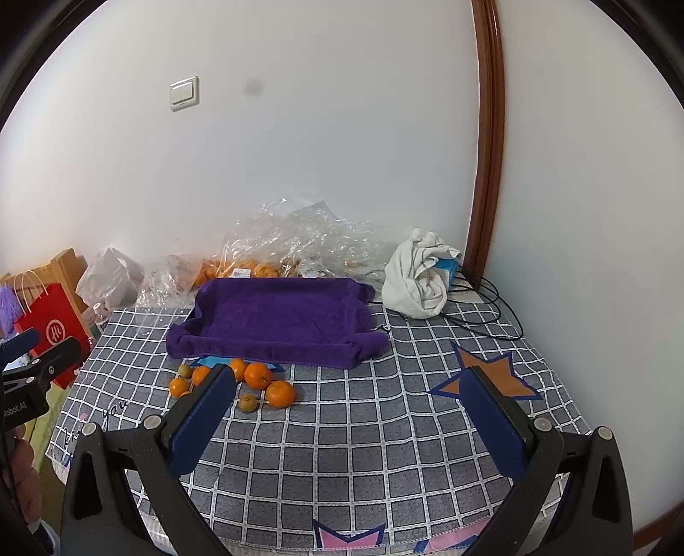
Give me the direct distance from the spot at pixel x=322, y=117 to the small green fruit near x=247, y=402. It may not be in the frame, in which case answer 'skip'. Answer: 62 centimeters
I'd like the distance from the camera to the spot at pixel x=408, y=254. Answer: 54 centimeters
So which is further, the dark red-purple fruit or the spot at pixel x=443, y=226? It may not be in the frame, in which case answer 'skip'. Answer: skip
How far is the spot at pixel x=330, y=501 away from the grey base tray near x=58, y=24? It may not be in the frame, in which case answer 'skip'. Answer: skip
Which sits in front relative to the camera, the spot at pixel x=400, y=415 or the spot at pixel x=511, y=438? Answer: the spot at pixel x=511, y=438
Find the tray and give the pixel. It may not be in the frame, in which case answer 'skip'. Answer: x=278, y=319
